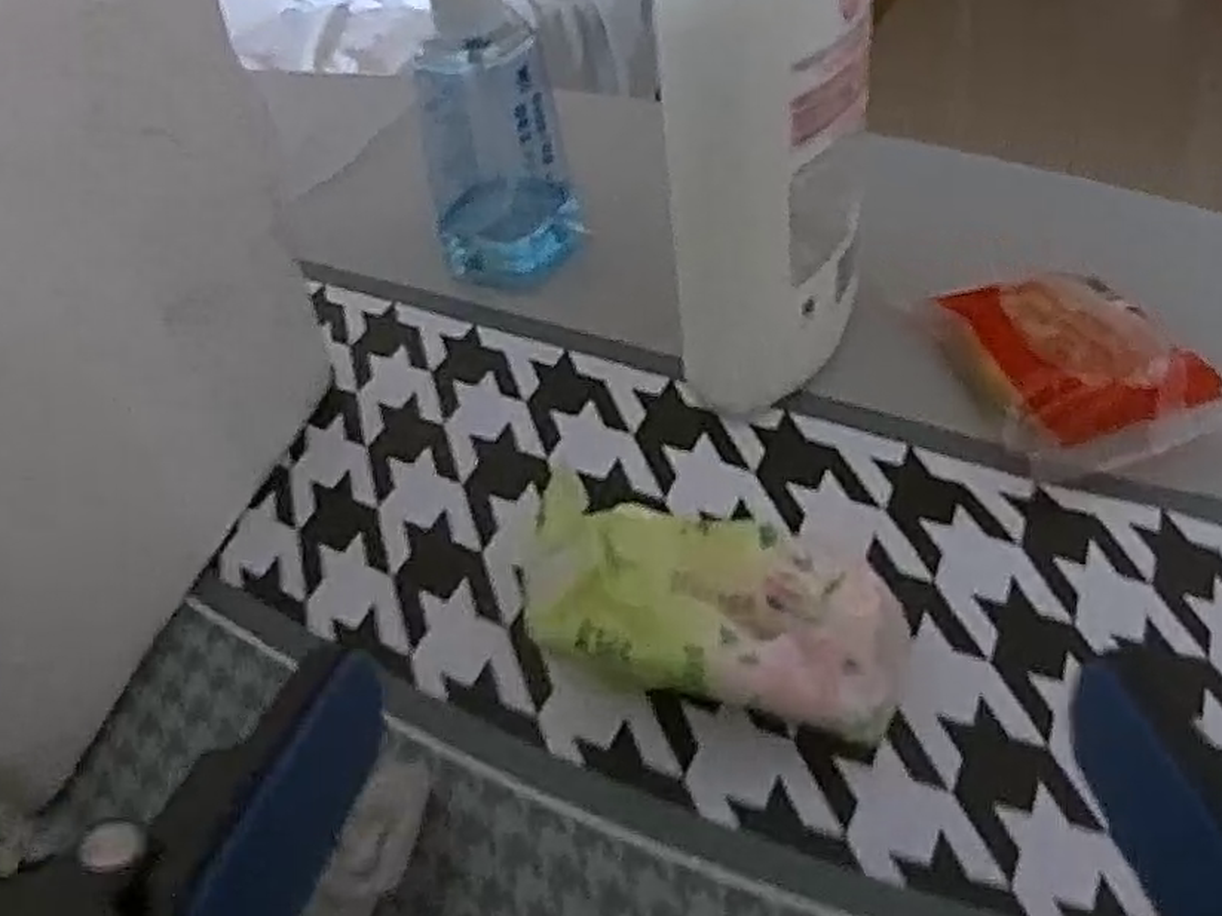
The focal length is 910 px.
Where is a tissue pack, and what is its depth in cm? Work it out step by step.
Position in the image: (725, 624)
Edges: (524, 558), (907, 666)
Size in the image = √((907 - 524)² + (666 - 558)²) = 398 px
Physical size ≈ 8.2 cm
Distance from the camera = focal length · physical size / size in the image = 910 · 8.2 / 398 = 18.7 cm
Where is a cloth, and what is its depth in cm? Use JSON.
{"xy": [368, 854], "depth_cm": 15.6}
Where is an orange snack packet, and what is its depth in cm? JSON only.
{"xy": [1081, 357], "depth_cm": 23.3}
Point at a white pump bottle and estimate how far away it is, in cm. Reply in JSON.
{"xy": [762, 149], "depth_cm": 19.8}
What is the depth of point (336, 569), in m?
0.220
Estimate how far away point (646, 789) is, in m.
0.178
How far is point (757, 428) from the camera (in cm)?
25.1
